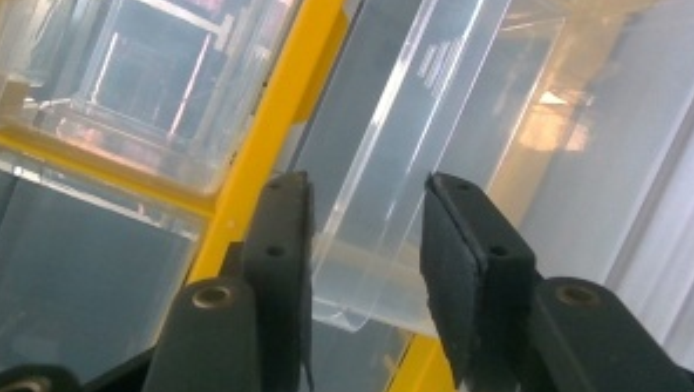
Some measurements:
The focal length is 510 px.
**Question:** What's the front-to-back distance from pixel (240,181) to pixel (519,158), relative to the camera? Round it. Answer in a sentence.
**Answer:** Pixel (519,158) is 3 cm farther back.

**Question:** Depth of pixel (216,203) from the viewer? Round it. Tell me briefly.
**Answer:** Close to 17 cm.

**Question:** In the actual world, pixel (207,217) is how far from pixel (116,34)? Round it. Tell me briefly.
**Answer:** ~7 cm

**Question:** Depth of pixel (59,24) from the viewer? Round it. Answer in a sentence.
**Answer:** The camera is 15 cm from pixel (59,24).

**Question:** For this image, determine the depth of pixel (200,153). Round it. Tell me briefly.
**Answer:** Around 17 cm.

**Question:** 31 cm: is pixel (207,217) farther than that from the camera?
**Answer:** no

